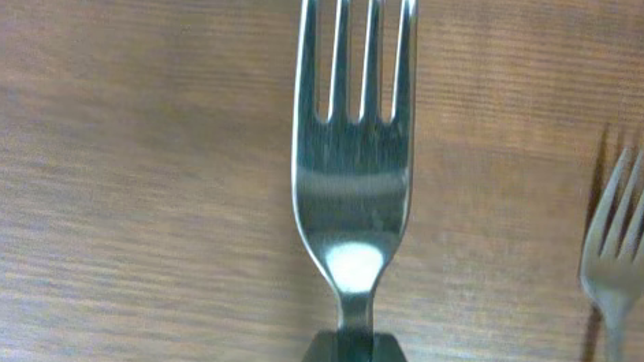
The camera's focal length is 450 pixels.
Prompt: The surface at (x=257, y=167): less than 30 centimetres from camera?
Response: yes

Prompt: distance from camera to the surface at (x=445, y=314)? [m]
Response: 0.16 metres

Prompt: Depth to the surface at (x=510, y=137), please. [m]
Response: 0.16 metres

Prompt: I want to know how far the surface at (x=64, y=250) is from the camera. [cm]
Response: 16 centimetres

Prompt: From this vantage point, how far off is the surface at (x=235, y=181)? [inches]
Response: 6 inches

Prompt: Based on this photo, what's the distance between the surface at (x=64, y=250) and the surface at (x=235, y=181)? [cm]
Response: 6 centimetres

